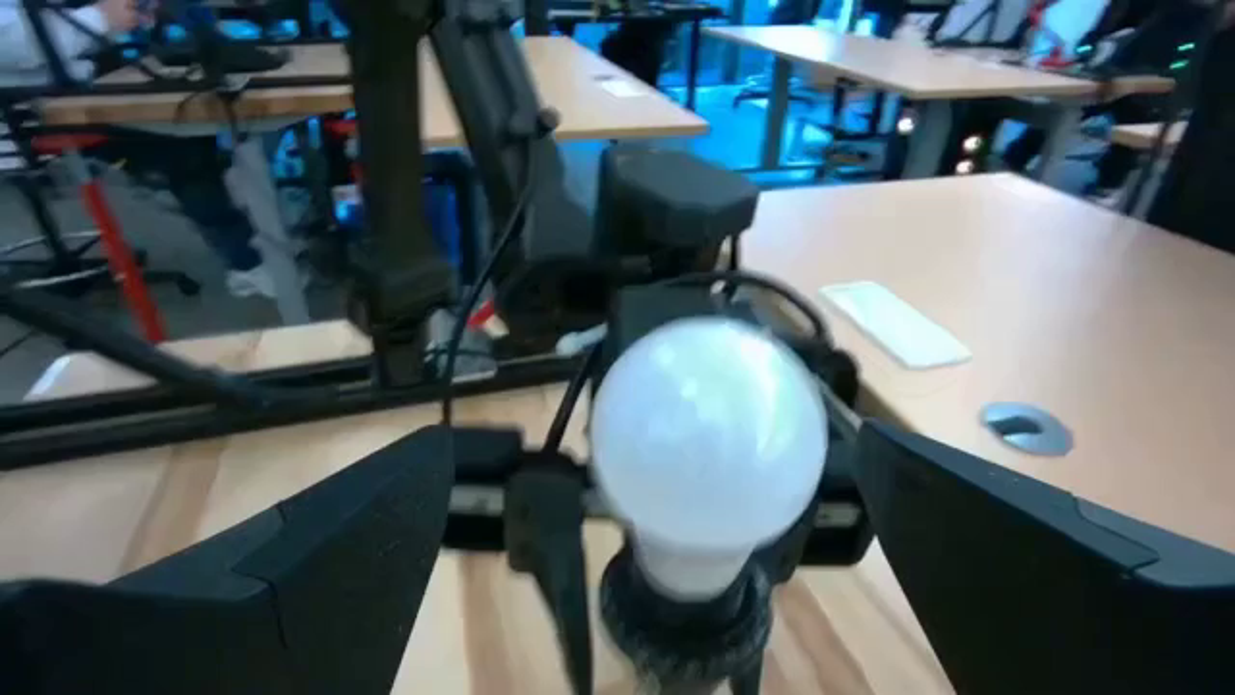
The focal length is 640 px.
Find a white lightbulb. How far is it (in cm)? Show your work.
Pixel: (709, 416)
Edges: (615, 361), (784, 530)
Span in the image = sqrt((784 - 615)^2 + (530 - 361)^2) = 239 px
True span: about 5.8 cm
Distance = focal length * true span / span in the image = 640 * 5.8 / 239 = 15.5 cm
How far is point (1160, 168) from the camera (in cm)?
107.1
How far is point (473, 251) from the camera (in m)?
2.353
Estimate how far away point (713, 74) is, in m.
4.546
